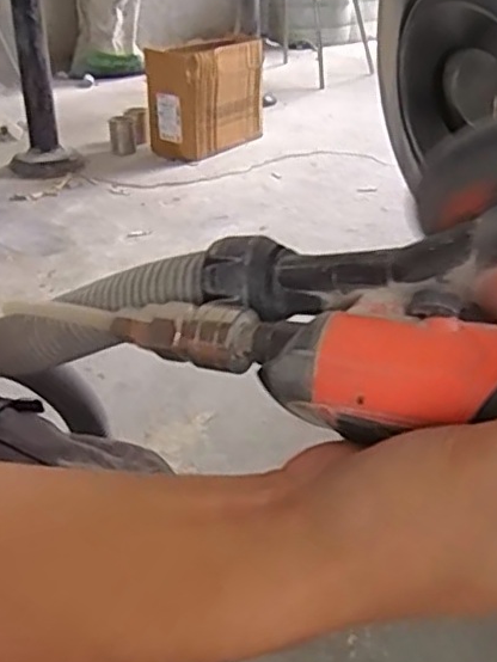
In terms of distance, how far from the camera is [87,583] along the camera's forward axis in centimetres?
23.3

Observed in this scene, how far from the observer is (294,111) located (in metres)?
2.188

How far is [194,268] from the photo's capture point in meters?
0.317

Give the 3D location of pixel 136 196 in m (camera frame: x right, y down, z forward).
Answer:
(-0.245, -0.315, 1.579)

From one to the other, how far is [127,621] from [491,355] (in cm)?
13.6

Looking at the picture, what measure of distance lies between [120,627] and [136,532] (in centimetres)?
2.6

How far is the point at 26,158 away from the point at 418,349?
1659mm

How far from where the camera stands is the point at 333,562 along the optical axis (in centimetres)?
21.3

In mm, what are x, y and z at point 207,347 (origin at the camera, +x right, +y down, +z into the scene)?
(-15, 3, 286)

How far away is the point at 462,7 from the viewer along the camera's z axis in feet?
1.199

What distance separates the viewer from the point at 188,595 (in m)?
0.226

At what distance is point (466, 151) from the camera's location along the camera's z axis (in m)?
0.231

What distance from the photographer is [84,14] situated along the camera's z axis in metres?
2.518

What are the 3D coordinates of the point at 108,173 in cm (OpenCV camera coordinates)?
(-33.4, -39.5, 170.4)

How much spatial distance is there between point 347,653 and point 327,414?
0.470 m

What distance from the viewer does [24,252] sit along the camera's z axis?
4.440 feet

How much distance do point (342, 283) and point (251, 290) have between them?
0.133 feet
